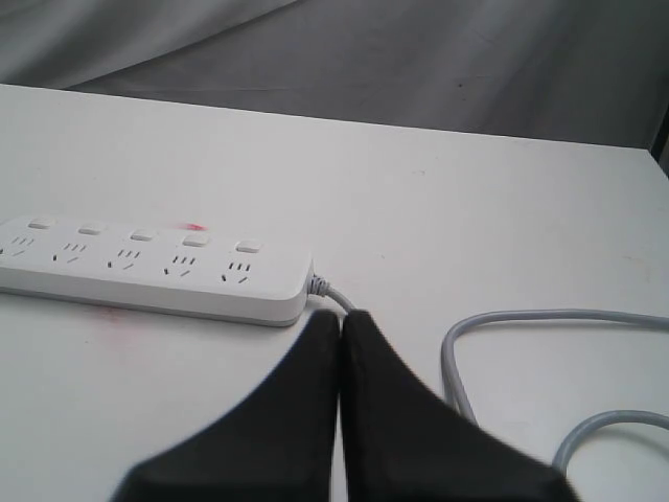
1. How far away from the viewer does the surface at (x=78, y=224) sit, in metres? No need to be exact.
0.42
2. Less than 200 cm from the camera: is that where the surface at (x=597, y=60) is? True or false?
true
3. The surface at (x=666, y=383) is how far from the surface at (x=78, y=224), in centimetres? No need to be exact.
44
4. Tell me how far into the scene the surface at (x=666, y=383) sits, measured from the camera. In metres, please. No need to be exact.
0.34
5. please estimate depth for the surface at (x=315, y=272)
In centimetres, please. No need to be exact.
42
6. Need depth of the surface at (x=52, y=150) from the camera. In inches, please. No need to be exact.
23
